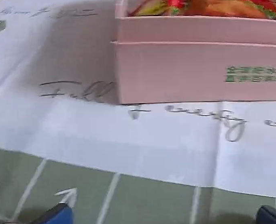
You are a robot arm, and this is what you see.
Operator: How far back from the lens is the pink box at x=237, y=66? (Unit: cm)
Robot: Somewhere near 19.9 cm.
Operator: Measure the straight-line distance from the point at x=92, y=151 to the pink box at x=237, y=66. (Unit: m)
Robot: 0.113 m or so.
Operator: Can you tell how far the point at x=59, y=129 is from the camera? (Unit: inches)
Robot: Maybe 8.2 in.
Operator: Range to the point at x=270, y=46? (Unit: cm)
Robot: It's 18.7 cm away.
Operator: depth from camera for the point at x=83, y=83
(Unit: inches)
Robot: 9.8 in from the camera.
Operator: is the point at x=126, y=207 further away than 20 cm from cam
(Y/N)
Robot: N
